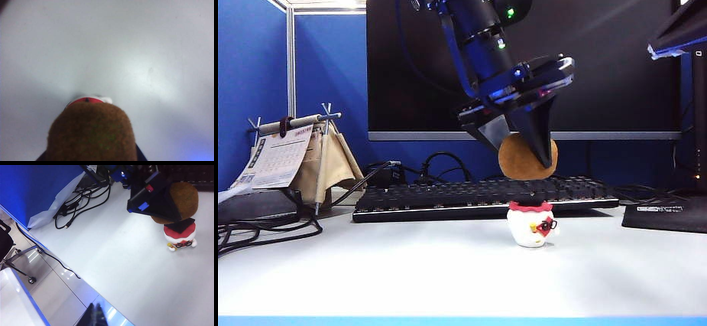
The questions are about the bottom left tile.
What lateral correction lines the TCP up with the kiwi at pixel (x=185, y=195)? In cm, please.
10.8 cm right
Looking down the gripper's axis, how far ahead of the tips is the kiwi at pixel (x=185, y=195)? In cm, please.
14.8 cm
